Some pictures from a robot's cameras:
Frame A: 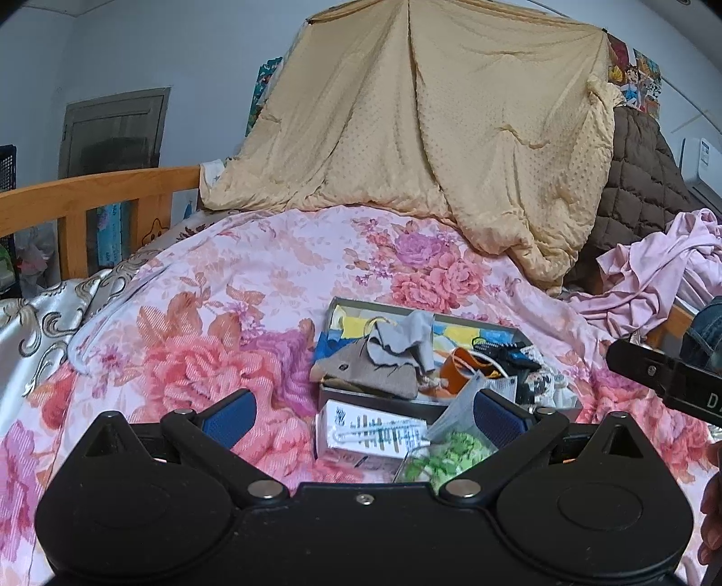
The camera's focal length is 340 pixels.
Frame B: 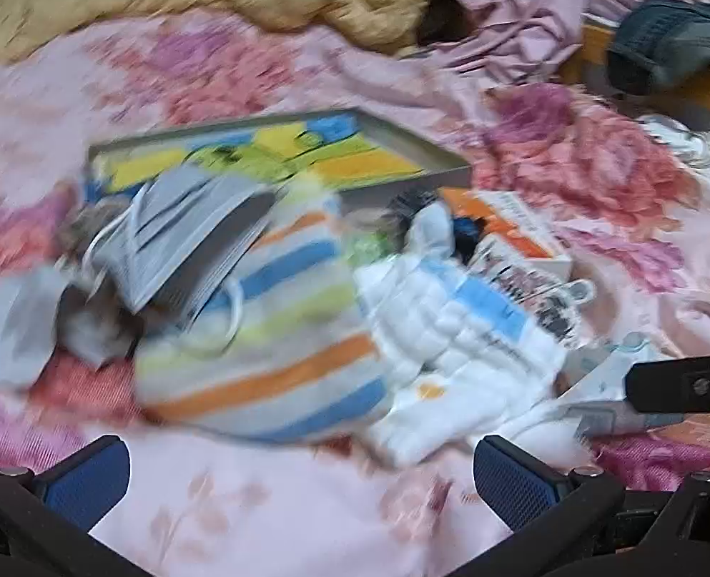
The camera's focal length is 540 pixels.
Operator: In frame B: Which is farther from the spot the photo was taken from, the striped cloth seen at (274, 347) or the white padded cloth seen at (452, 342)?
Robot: white padded cloth
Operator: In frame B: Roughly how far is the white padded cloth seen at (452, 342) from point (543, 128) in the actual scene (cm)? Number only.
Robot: 41.6
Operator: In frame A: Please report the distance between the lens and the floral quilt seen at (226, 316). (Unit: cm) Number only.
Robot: 38.0
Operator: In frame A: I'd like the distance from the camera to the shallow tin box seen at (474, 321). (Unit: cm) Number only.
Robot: 58.9
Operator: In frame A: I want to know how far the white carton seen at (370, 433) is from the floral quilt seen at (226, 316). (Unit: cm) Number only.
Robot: 21.8
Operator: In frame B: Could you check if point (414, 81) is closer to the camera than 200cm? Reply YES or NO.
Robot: YES.
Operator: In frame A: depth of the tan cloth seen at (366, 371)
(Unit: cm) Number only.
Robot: 34.2
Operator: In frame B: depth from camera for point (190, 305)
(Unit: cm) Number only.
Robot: 24.4
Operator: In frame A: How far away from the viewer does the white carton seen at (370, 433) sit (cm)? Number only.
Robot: 29.9
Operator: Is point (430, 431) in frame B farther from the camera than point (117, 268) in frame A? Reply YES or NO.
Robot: NO.
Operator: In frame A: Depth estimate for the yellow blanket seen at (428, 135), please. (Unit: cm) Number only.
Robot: 93.6
